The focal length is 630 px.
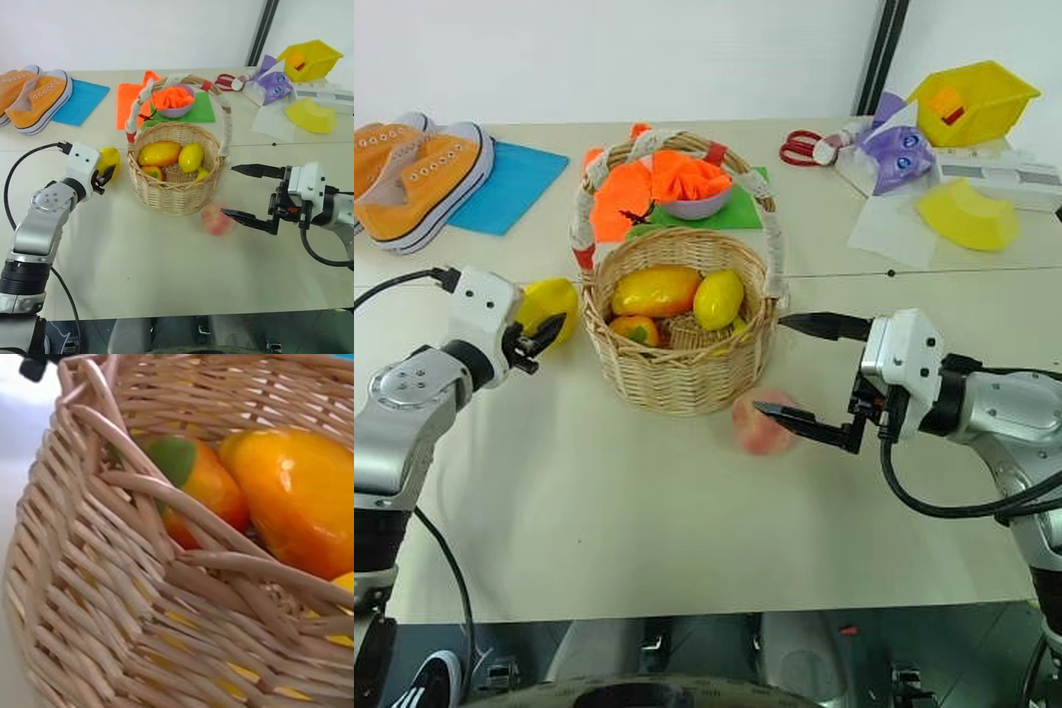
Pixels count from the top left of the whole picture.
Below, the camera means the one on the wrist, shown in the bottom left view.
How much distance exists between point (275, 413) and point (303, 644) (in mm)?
186

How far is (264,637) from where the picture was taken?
154 millimetres

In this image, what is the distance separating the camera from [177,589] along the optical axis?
0.160 meters

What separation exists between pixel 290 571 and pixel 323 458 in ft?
0.531

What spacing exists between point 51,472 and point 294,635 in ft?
0.315

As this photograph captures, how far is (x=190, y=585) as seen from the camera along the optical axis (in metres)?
0.157

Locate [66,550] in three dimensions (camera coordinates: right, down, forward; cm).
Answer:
(-3.3, 0.6, 18.6)

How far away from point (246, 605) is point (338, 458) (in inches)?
6.61

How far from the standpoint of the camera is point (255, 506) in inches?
11.43

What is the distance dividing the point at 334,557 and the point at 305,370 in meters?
0.090

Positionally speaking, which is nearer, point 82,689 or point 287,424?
point 82,689

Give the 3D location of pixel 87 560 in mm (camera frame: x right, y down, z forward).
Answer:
(-26, 9, 180)

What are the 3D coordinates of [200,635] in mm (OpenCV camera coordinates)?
(6, 27, 162)

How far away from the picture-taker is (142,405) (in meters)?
0.278

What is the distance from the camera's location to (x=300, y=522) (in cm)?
28.2

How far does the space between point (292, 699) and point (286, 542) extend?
0.133 m

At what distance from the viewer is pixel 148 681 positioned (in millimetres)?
179

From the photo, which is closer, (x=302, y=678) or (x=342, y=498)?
(x=302, y=678)

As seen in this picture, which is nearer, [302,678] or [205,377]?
[302,678]

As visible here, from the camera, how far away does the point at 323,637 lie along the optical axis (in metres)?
0.150

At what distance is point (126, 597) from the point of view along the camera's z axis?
17.1 centimetres
